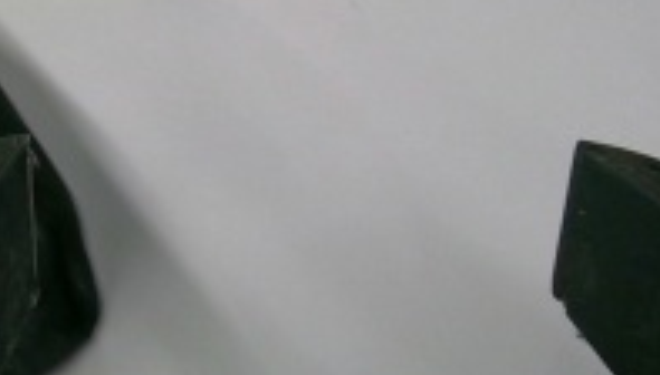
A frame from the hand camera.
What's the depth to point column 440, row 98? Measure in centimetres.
It's about 23.3 centimetres away.
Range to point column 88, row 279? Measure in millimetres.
It's roughly 189 millimetres from the lens.
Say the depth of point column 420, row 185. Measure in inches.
Approximately 8.5 inches.
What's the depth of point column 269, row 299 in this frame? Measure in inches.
It's 7.7 inches away.
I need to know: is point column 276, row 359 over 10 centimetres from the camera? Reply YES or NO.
YES.
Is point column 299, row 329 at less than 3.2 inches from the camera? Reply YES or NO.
NO.
